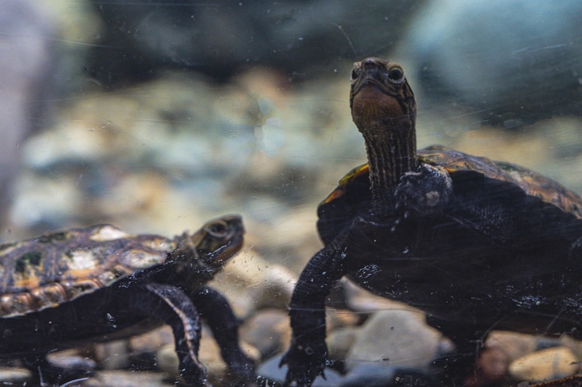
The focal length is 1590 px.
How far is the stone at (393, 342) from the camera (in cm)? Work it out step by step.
Edge pixels: (354, 339), (440, 339)
Actual size ≈ 3.9 cm
Size in the image = 440 - 354 = 86 px
Distance from the camera = focal length * actual size / size in the image = 1590 * 3.9 / 86 = 72.1 cm
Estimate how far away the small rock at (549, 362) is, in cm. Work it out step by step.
Edge pixels: (509, 372), (577, 358)
Actual size ≈ 3.1 cm
Size in the image = sqrt((577 - 509)^2 + (372 - 358)^2) = 69 px
Distance from the camera = focal length * actual size / size in the image = 1590 * 3.1 / 69 = 71.4 cm
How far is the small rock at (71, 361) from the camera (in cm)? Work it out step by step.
Edge pixels: (46, 357), (97, 363)
Actual size ≈ 2.3 cm
Size in the image = sqrt((97 - 46)^2 + (363 - 357)^2) = 51 px
Distance from the camera = focal length * actual size / size in the image = 1590 * 2.3 / 51 = 71.7 cm
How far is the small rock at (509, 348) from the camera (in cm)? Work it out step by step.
Edge pixels: (485, 342), (535, 349)
Actual size ≈ 2.3 cm
Size in the image = sqrt((535 - 485)^2 + (349 - 342)^2) = 50 px
Distance from the camera = focal length * actual size / size in the image = 1590 * 2.3 / 50 = 73.1 cm
